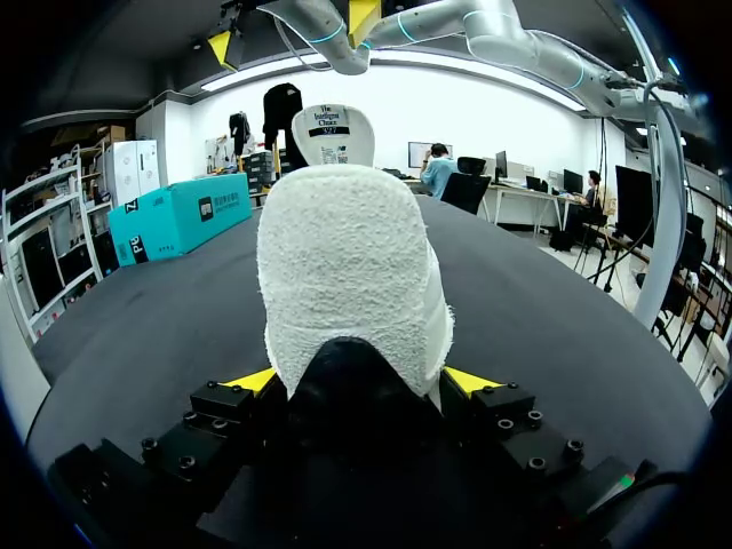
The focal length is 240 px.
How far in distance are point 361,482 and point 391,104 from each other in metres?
3.504

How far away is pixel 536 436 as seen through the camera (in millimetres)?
44

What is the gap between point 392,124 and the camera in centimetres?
270.0

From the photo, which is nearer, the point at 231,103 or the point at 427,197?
the point at 427,197

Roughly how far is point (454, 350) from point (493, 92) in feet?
13.492

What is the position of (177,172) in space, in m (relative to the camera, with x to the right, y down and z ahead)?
(-2.734, -1.592, 2.493)

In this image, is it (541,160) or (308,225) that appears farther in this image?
(541,160)

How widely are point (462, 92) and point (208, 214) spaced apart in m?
3.662

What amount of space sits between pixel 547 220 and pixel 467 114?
224.3 centimetres

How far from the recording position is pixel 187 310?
0.697 ft

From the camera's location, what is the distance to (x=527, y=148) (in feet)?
9.028

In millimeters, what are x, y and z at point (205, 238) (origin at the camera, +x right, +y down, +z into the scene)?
(-383, -101, 486)

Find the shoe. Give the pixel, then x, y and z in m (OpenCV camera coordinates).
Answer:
(349, 276), at (-0.004, -0.001, 0.072)

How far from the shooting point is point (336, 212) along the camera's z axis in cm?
6.8

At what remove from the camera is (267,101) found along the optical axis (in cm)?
164.7

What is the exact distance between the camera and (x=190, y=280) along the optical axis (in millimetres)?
284

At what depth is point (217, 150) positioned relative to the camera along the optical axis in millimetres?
2747

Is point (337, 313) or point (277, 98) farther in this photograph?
point (277, 98)
